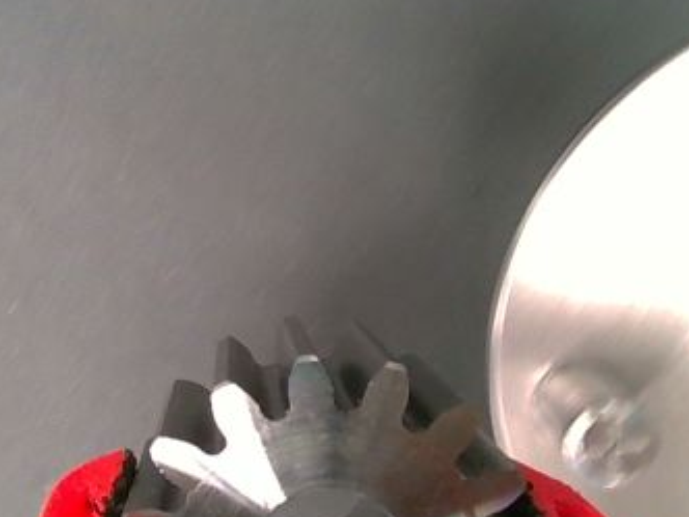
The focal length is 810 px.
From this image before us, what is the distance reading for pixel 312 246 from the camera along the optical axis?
16.0cm

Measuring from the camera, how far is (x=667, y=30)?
0.15 metres

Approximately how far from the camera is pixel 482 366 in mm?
163

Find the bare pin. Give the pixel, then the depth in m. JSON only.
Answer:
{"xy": [602, 428], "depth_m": 0.158}

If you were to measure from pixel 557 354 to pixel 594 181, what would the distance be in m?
0.03

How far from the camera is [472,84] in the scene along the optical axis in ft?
0.51

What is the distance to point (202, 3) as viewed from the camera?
0.15 m

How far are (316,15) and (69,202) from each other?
0.06 metres

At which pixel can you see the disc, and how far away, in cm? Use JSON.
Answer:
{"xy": [634, 283], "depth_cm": 15.3}

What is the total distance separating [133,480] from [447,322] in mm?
90

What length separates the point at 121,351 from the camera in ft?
0.54

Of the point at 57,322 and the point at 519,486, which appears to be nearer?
the point at 519,486

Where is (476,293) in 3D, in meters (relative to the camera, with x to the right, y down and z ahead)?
(0.025, 0.007, 0.161)

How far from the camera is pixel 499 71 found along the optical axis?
0.15 metres

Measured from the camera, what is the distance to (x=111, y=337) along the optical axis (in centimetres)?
16.4

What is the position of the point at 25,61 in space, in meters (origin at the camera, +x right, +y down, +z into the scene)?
(-0.063, -0.039, 0.155)

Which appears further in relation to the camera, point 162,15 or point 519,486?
point 162,15
